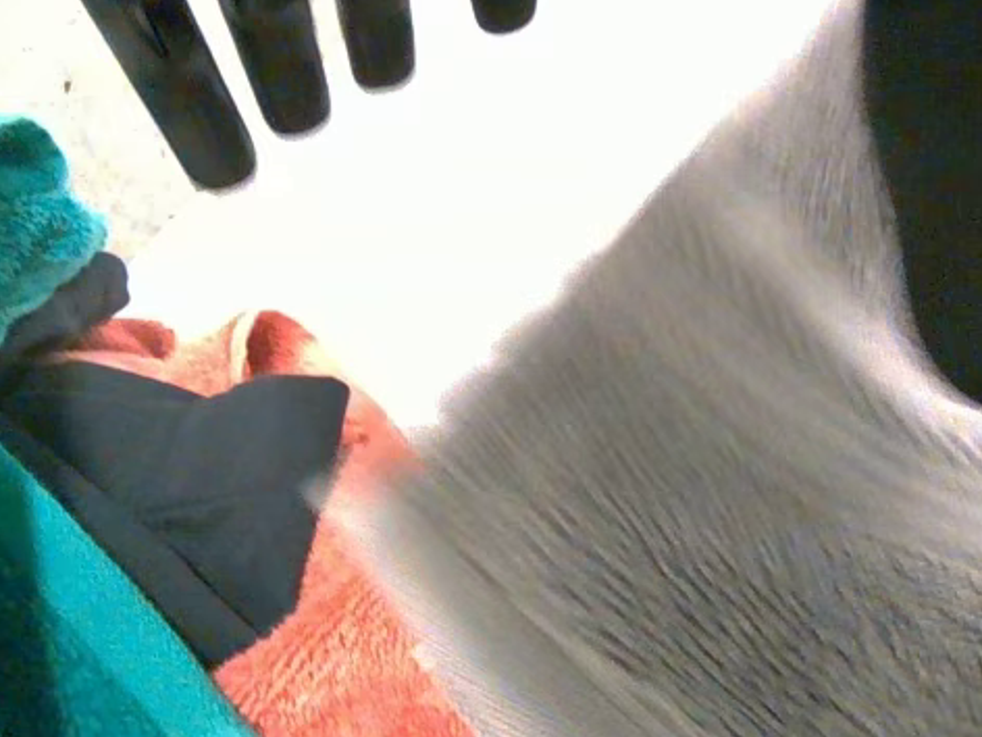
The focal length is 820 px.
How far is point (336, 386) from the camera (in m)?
0.219
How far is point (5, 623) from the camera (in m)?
0.175
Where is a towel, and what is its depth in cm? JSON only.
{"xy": [28, 694], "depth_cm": 16.7}
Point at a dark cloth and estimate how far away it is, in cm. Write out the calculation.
Position in the image: (184, 481)
Edges: (96, 540), (271, 377)
Apparent size = sqrt((271 - 96)**2 + (540 - 377)**2) = 239 px
True size ~ 5.8 cm
Depth = focal length * true size / apparent size = 820 * 5.8 / 239 = 19.9 cm
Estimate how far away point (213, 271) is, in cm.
43.1
